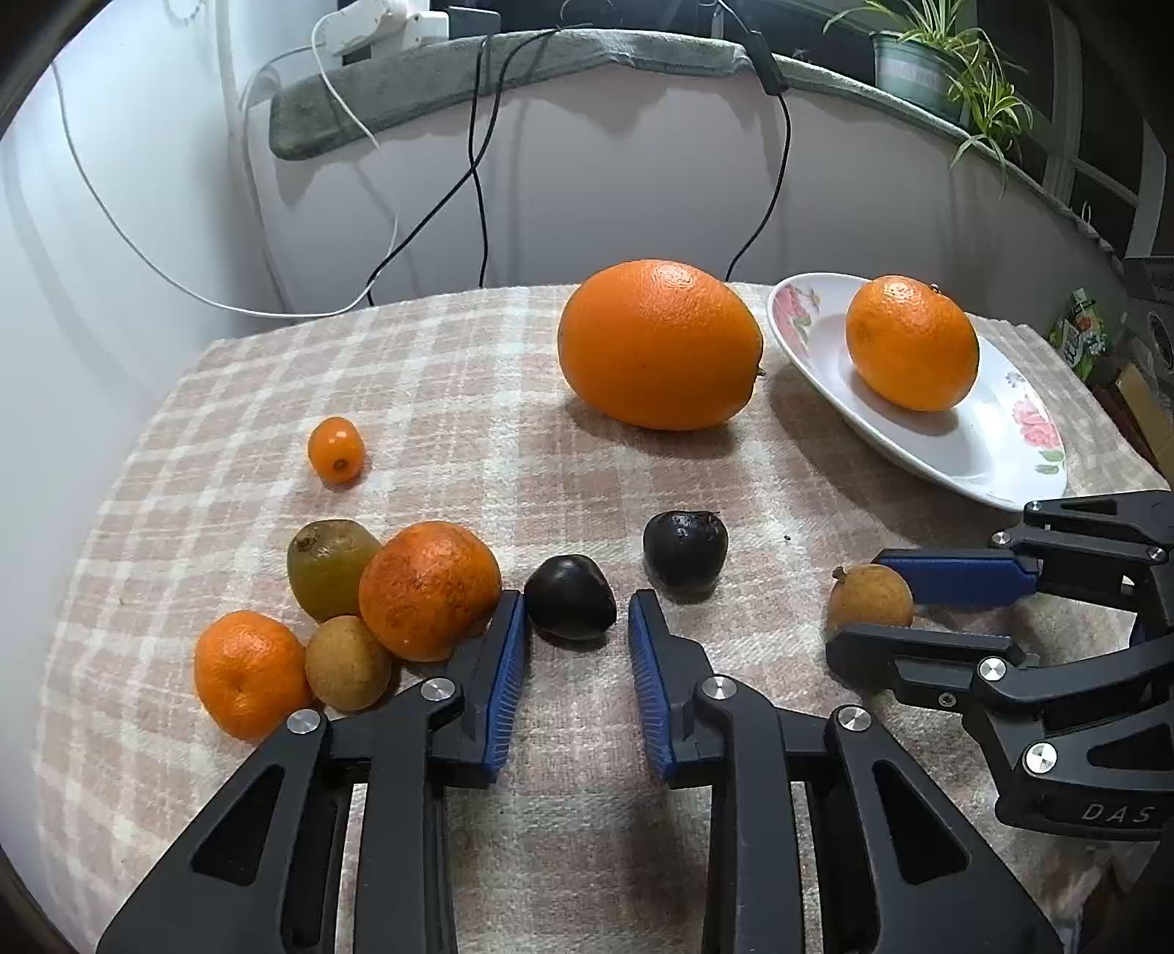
Question: How distant is the large orange near x=658, y=346 from the small dark round fruit near x=569, y=594? Tell me briefly.
Answer: About 8.2 cm.

Question: Give your best guess for how wide the small dark round fruit near x=569, y=594 is. Tell me briefly.
Answer: About 2.3 cm across.

